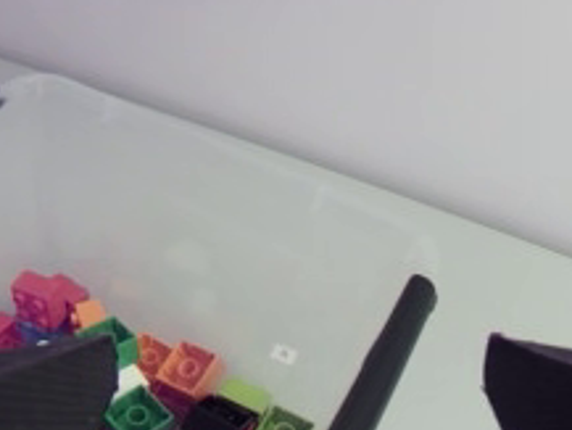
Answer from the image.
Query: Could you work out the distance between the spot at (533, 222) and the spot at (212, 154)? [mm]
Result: Measured point to point, the spot at (533, 222) and the spot at (212, 154) are 425mm apart.
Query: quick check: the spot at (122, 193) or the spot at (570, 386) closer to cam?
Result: Out of the spot at (122, 193) and the spot at (570, 386), closest to the camera is the spot at (570, 386).
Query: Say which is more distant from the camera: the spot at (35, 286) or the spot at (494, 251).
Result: Checking the spot at (35, 286) against the spot at (494, 251), the farther from the camera turns out to be the spot at (494, 251).
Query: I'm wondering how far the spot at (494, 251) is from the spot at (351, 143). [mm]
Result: The distance separating the spot at (351, 143) and the spot at (494, 251) is roughly 193mm.
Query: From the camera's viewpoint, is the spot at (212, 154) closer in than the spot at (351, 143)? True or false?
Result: true
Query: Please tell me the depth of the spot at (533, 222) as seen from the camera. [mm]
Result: The spot at (533, 222) sits 616mm from the camera.
